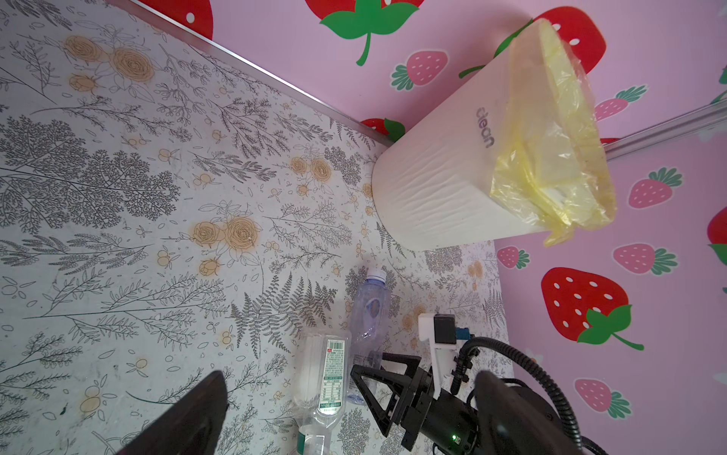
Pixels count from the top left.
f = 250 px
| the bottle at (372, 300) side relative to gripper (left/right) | right |
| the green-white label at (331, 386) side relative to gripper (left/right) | left |
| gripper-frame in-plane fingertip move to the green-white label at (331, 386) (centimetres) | 2.3 left and 19.9 down |
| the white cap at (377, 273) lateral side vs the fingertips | right |
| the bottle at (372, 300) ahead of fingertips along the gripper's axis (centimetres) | 26.1 |
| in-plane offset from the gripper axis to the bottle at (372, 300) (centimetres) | 3.5 right and 17.7 down |
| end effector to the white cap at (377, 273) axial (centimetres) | 29.3 |
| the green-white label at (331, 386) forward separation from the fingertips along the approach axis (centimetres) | 14.0 |
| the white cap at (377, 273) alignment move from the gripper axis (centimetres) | 4.4 right and 15.1 down |
